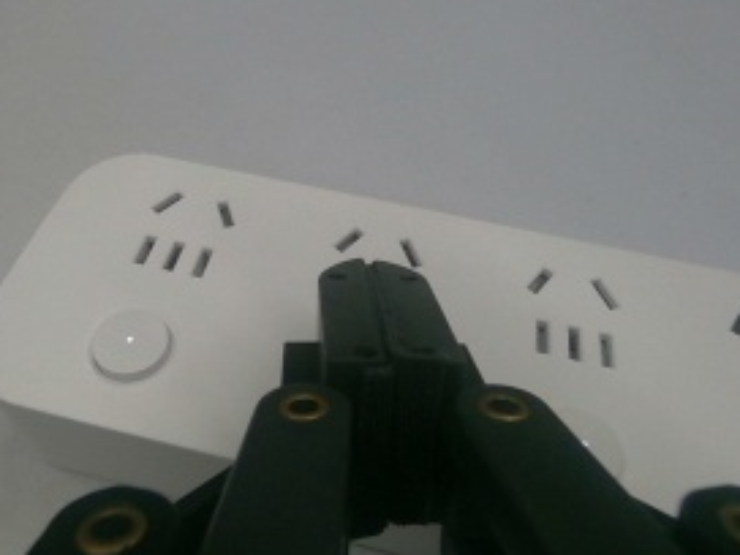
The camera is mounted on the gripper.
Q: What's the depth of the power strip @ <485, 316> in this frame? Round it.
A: 12 cm
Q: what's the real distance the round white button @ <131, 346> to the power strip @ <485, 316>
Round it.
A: 7 cm
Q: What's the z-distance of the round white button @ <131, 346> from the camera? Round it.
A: 11 cm
